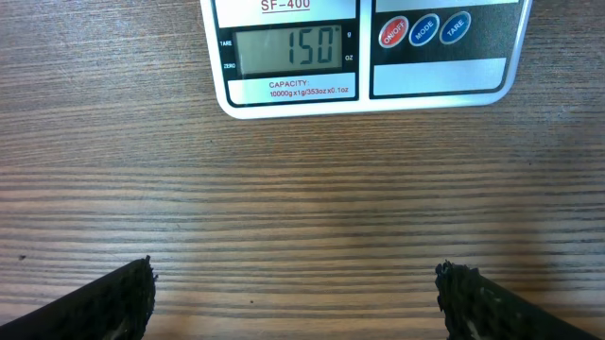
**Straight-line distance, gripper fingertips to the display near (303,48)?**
10.7 centimetres

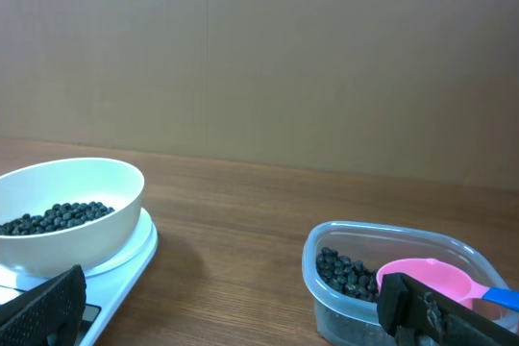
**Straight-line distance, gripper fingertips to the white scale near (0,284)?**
32.5 centimetres

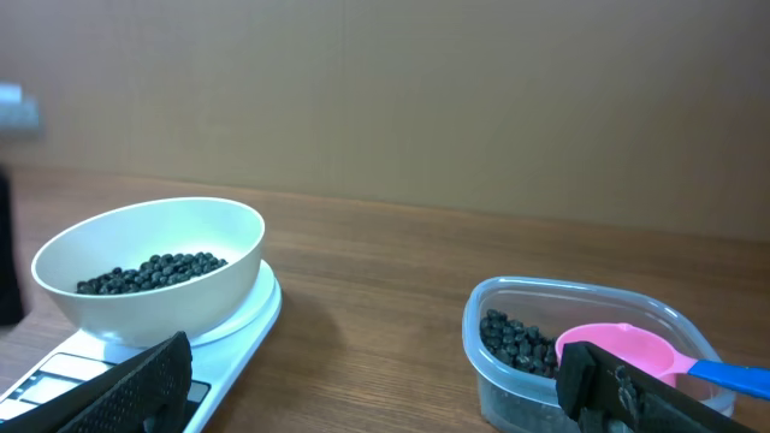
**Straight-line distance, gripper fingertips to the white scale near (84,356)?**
32.5 centimetres

